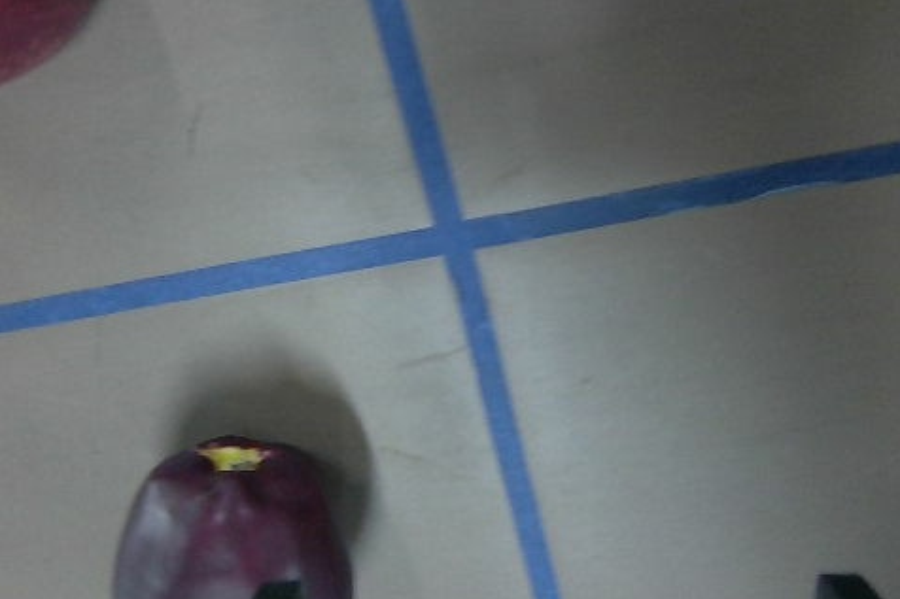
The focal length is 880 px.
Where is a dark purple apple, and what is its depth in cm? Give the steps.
Pixel: (227, 518)
Opposite edges: (116, 564), (348, 564)
Apparent size = 348 - 116 = 232 px
Physical size ≈ 7.2 cm
Distance from the camera = focal length * physical size / apparent size = 880 * 7.2 / 232 = 27.3 cm
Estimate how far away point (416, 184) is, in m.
0.272
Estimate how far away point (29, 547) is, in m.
0.332
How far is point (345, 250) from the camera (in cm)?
28.2
